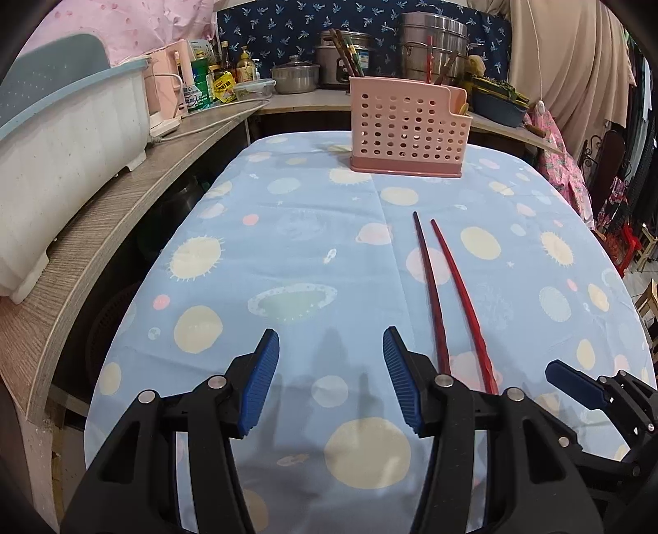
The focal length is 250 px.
Pixel 482,351 sits 0.164 m from the camera.
Measured from the camera, the table near 288,247 is 0.253 m away.
Depth comparison of the chopsticks near 464,297 and the holder near 407,130: the farther is the holder.
Relative to the camera, pixel 390,337 sits at a depth of 0.111 m.
Relative to the camera, pixel 130,305 sits at a depth of 0.204 m.
From where the picture was taken, pixel 232,354 is about 0.175 m away.
The vector from the holder near 407,130 to the table near 288,247 has a length of 0.238 m.
Pixel 410,318 is at a depth of 0.192 m.
